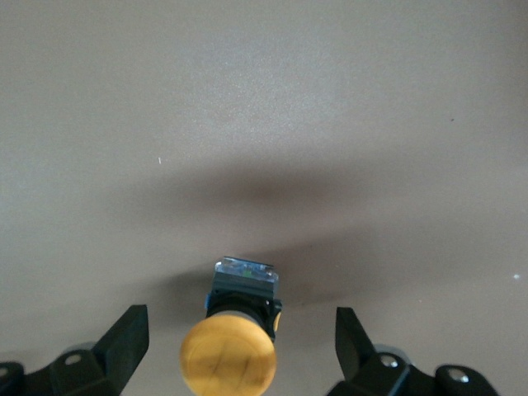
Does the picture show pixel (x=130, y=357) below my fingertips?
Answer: yes
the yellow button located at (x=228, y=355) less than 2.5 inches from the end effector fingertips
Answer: yes
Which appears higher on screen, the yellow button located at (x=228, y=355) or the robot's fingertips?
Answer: the robot's fingertips
